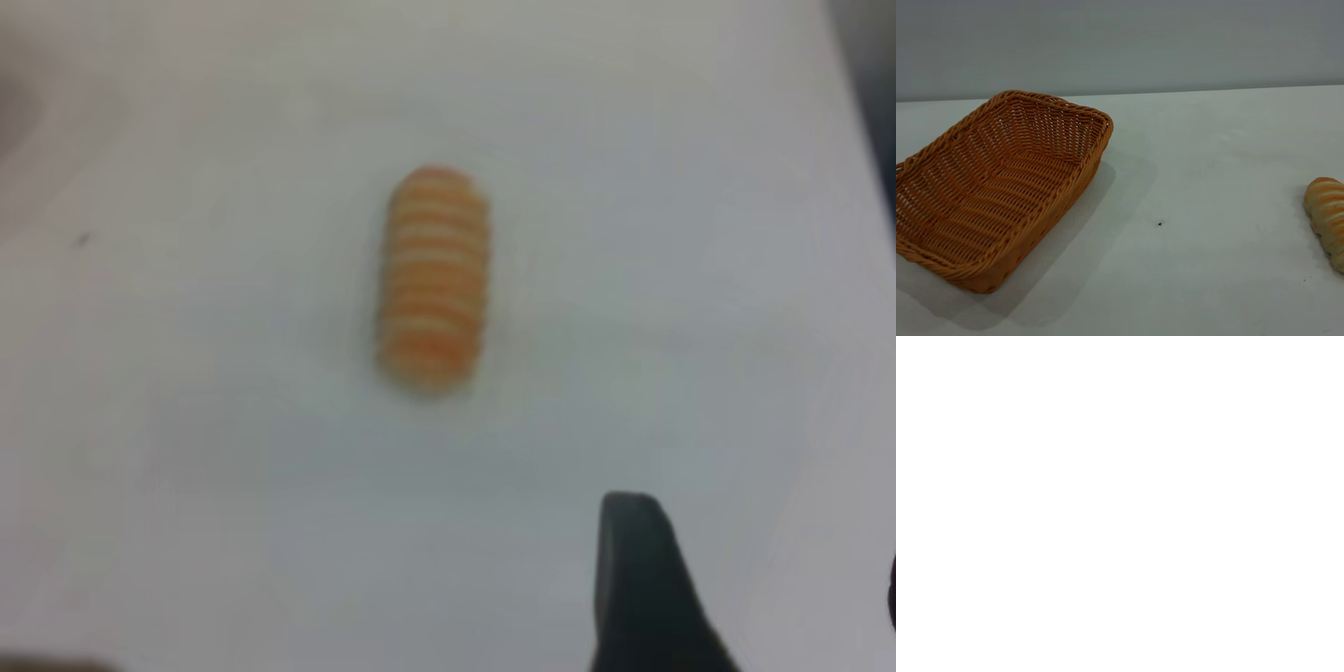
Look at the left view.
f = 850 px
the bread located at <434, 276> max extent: 14.0 cm.
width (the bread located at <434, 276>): 6.2 cm.
